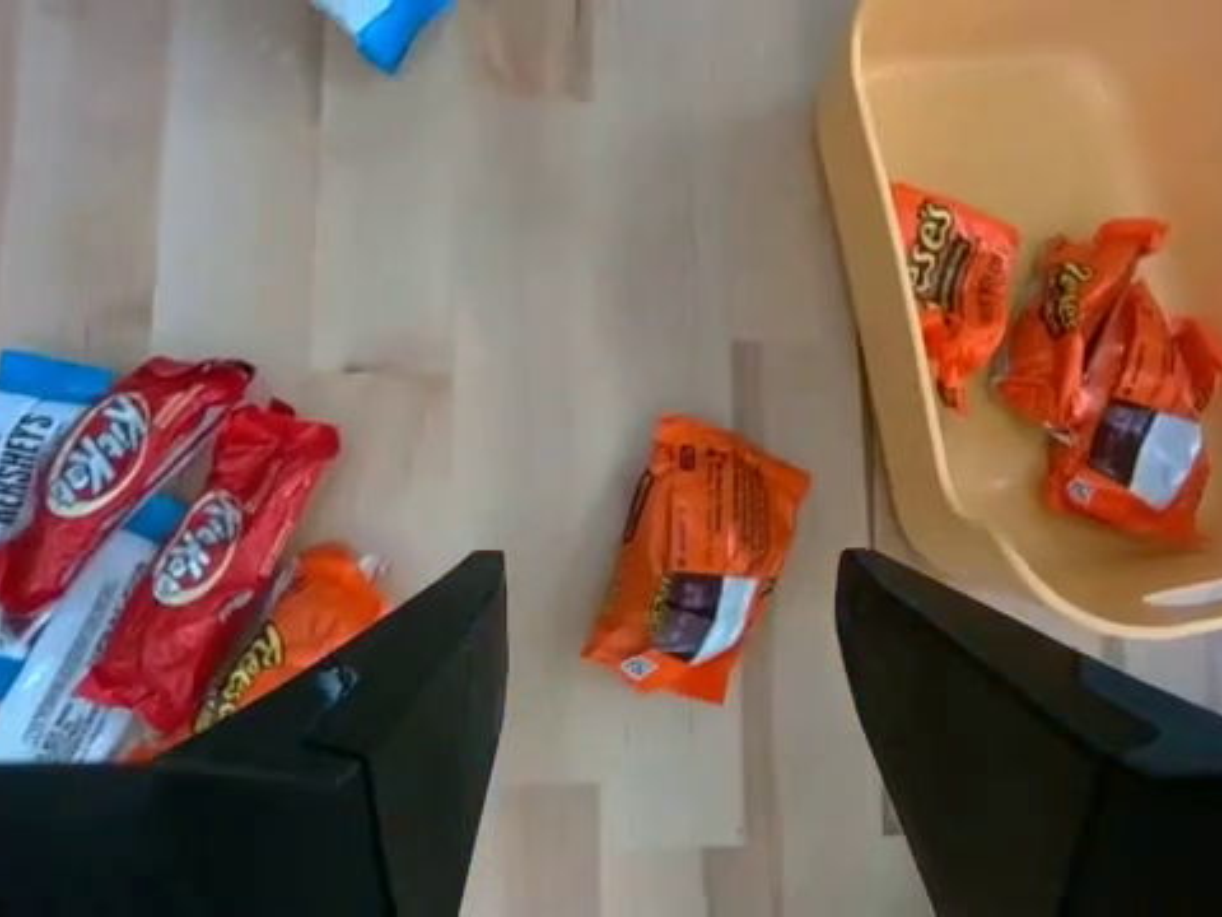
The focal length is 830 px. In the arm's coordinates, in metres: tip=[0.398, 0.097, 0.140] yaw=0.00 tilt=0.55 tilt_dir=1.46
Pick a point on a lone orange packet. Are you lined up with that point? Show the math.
Lone orange packet: pixel (693, 554)
Spot straight below the gripper: (621, 601)
Offset right in the picture ≈ 0.020 m
Offset up in the picture ≈ 0.014 m
Picture right, in the arm's axes = (cos(yaw), sin(yaw)) = (cos(0.00), sin(0.00)) = (1.000, 0.000)
Picture up, in the arm's axes = (-sin(yaw), cos(yaw)) = (0.000, 1.000)
Move = offset right * picture right + offset up * picture up = 0.020 * (1.000, 0.000) + 0.014 * (0.000, 1.000) = (0.020, 0.014) m
New position = tip + move = (0.398, 0.097) + (0.020, 0.014) = (0.418, 0.111) m
Distance to move = sqrt(0.020^2 + 0.014^2) = 0.024 m
Lined up (within 0.02 m)? 0.024 >= 0.02, so no
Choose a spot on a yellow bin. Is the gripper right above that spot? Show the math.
Yellow bin: pixel (1131, 154)
Spot straight below the gripper: (621, 601)
Offset right in the picture ≈ 0.182 m
Offset up in the picture ≈ 0.157 m
Picture right, in the arm's axes = (cos(yaw), sin(yaw)) = (cos(0.00), sin(0.00)) = (1.000, 0.000)
Picture up, in the arm's axes = (-sin(yaw), cos(yaw)) = (0.000, 1.000)
Move = offset right * picture right + offset up * picture up = 0.182 * (1.000, 0.000) + 0.157 * (0.000, 1.000) = (0.182, 0.157) m
New position = tip + move = (0.398, 0.097) + (0.182, 0.157) = (0.580, 0.254) m
Distance to move = sqrt(0.182^2 + 0.157^2) = 0.240 m
Lined up (within 0.02 m)? 0.240 >= 0.02, so no
